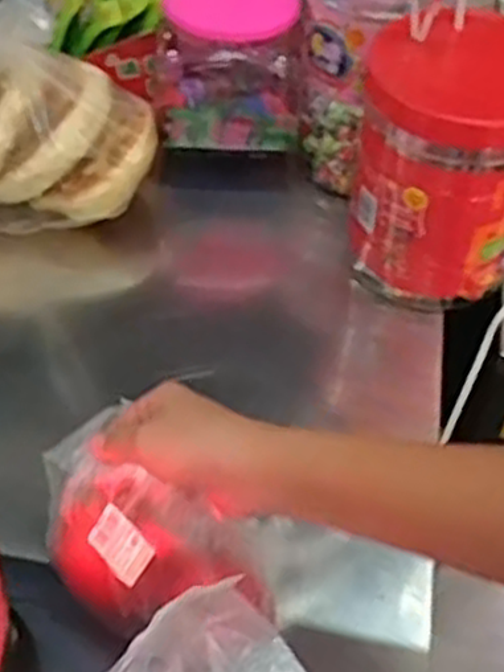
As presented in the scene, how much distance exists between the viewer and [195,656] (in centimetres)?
35.2

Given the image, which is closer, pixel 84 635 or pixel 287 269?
pixel 84 635

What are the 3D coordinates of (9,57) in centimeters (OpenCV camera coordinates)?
(-20.3, -23.4, 78.2)

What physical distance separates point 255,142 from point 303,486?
454 mm

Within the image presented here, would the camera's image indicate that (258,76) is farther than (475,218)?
Yes

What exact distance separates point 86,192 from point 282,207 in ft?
0.650

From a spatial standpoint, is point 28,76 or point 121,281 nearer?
point 28,76

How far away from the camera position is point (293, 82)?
0.855 metres

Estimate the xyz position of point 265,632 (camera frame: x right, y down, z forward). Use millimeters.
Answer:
(5, 114, 363)

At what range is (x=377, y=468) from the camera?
0.469 m

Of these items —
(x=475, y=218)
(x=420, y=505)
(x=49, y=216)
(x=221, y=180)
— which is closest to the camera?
(x=420, y=505)

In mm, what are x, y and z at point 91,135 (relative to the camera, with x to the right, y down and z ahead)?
(-135, -168, 784)

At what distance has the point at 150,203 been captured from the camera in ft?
3.004

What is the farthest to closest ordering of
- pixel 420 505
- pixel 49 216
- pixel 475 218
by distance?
pixel 49 216 → pixel 475 218 → pixel 420 505

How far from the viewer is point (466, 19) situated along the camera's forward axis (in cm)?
74.1

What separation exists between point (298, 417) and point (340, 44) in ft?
1.020

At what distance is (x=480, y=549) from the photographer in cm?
45.7

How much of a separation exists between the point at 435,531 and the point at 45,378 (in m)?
0.573

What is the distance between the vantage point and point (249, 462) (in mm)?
492

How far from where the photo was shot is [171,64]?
0.834 metres

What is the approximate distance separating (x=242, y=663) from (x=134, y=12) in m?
0.710

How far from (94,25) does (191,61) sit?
134mm

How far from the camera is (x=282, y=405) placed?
77.2 centimetres
